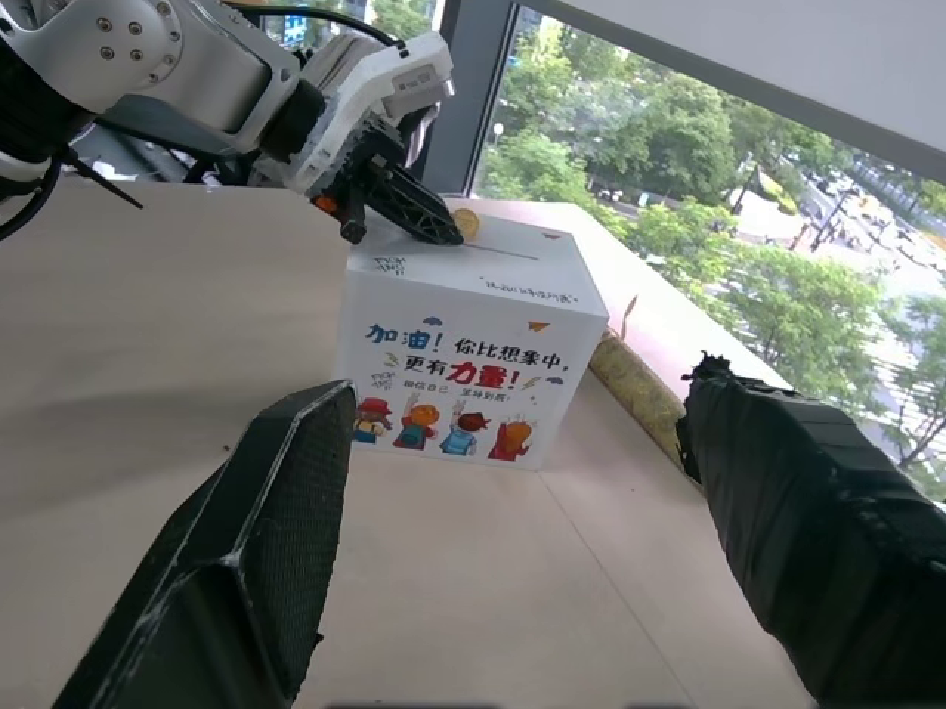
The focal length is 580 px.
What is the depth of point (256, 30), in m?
0.306
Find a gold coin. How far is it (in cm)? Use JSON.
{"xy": [467, 222], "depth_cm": 41.5}
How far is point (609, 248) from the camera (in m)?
0.804
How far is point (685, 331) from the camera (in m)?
0.658
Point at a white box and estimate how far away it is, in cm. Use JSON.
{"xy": [467, 340], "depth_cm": 38.0}
